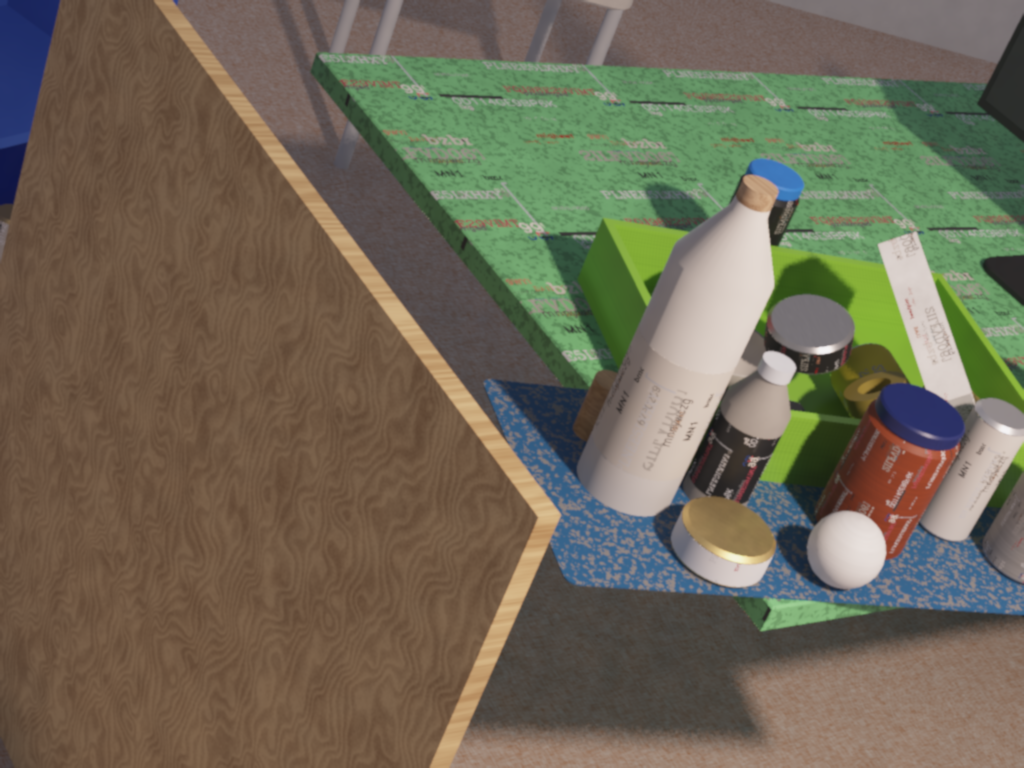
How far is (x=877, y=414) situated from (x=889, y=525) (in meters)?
0.101

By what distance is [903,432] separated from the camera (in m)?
1.733

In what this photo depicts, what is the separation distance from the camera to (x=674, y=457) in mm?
1712

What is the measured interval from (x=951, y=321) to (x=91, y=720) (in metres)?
0.987

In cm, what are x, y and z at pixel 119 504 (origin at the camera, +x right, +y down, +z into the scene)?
(-39.2, 12.0, 202.7)

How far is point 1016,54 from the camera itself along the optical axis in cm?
241.7

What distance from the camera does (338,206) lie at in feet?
11.713

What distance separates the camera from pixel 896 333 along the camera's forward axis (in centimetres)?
217.2

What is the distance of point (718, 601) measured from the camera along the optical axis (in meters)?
2.996

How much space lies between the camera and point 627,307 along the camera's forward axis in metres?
1.927

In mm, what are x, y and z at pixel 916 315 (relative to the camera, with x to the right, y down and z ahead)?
(378, -64, 1897)

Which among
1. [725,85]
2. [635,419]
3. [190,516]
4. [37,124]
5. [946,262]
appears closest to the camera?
[635,419]

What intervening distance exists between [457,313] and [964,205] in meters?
1.109

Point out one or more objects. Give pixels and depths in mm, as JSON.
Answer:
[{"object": "jar", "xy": [895, 462], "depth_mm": 1743}]

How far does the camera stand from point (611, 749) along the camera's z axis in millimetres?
2656

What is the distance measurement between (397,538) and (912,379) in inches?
28.45

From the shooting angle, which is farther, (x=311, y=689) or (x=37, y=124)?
(x=37, y=124)

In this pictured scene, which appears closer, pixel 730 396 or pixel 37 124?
pixel 730 396
